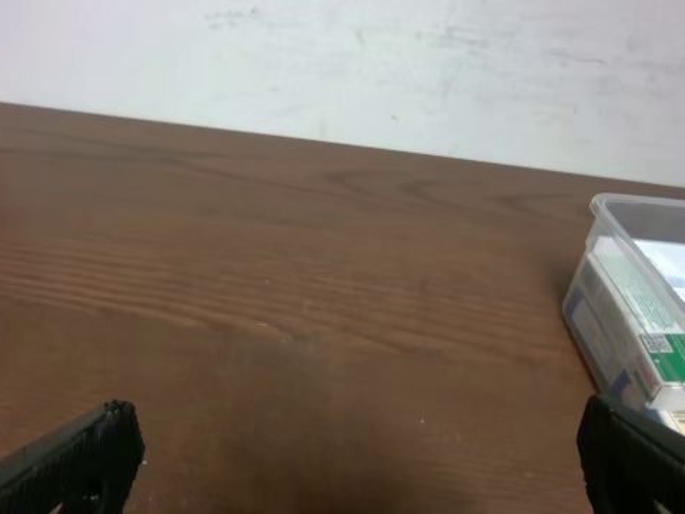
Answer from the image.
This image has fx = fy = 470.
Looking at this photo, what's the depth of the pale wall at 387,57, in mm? Approximately 548 millimetres
